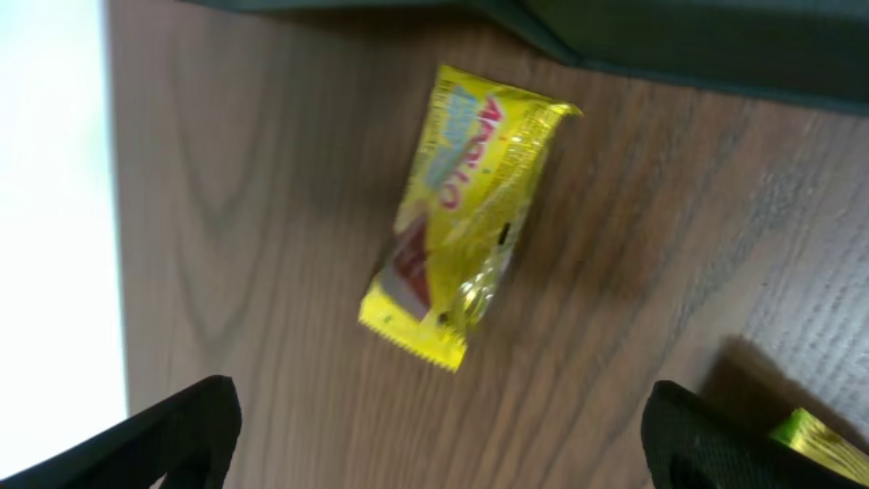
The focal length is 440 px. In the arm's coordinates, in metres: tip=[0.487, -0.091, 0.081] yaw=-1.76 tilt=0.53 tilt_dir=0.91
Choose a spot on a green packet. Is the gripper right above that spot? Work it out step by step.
Green packet: pixel (804, 433)
Spot straight below the gripper: (541, 288)
Offset right in the picture ≈ 0.081 m
Offset up in the picture ≈ -0.021 m
Picture right, in the arm's axes = (cos(yaw), sin(yaw)) = (cos(-1.76), sin(-1.76)) = (-0.188, -0.982)
Picture up, in the arm's axes = (-sin(yaw), cos(yaw)) = (0.982, -0.188)
Move = offset right * picture right + offset up * picture up = 0.081 * (-0.188, -0.982) + (-0.021) * (0.982, -0.188) = (-0.036, -0.076) m
Target = tip + move = (0.487, -0.091) + (-0.036, -0.076) = (0.451, -0.167) m
Length of the move = sqrt((-0.036)^2 + (-0.076)^2) = 0.084 m
Lined up (within 0.02 m)? 0.084 >= 0.02, so no
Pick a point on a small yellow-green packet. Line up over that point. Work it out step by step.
Small yellow-green packet: pixel (493, 121)
Spot straight below the gripper: (541, 288)
Offset right in the picture ≈ -0.013 m
Offset up in the picture ≈ 0.062 m
Picture right, in the arm's axes = (cos(yaw), sin(yaw)) = (cos(-1.76), sin(-1.76)) = (-0.188, -0.982)
Picture up, in the arm's axes = (-sin(yaw), cos(yaw)) = (0.982, -0.188)
Move = offset right * picture right + offset up * picture up = -0.013 * (-0.188, -0.982) + 0.062 * (0.982, -0.188) = (0.063, 0.001) m
Target = tip + move = (0.487, -0.091) + (0.063, 0.001) = (0.550, -0.090) m
Length of the move = sqrt(0.063^2 + 0.001^2) = 0.063 m
Already lined up (within 0.02 m)? 0.063 >= 0.02, so no
